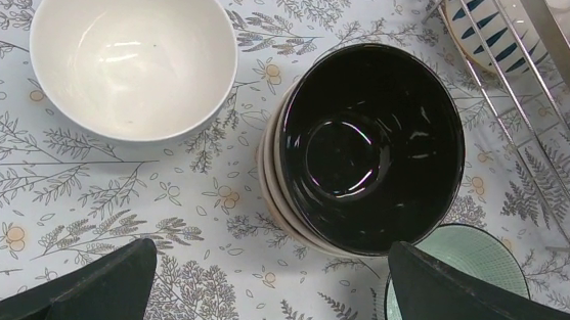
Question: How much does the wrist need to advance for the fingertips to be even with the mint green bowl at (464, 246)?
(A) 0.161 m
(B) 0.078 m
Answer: (B) 0.078 m

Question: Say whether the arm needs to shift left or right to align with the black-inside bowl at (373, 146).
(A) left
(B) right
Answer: (B) right

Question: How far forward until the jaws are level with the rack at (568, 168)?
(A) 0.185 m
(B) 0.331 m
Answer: (A) 0.185 m

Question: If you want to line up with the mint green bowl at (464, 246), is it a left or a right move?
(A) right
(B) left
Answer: (A) right

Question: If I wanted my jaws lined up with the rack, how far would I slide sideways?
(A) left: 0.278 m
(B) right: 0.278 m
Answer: (B) right: 0.278 m

